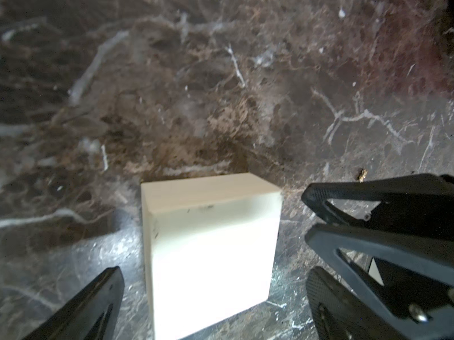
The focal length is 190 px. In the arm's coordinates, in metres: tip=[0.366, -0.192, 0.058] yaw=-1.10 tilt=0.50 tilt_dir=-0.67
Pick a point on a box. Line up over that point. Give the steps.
Box: pixel (208, 250)
Going straight down, the gripper lands at: (205, 265)
Gap right in the picture: about 0.002 m
Gap up in the picture: about 0.009 m
Picture right, in the arm's axes = (cos(yaw), sin(yaw)) = (cos(-1.10), sin(-1.10)) = (0.454, -0.891)
Picture up, in the arm's axes = (-sin(yaw), cos(yaw)) = (0.891, 0.454)
Move = gap right * picture right + gap up * picture up = 0.002 * (0.454, -0.891) + 0.009 * (0.891, 0.454) = (0.009, 0.002) m
Target = tip + move = (0.366, -0.192) + (0.009, 0.002) = (0.375, -0.190) m
Length of the move = sqrt(0.009^2 + 0.002^2) = 0.009 m
Lined up to begin with (within 0.02 m)? 0.009 < 0.02, so yes
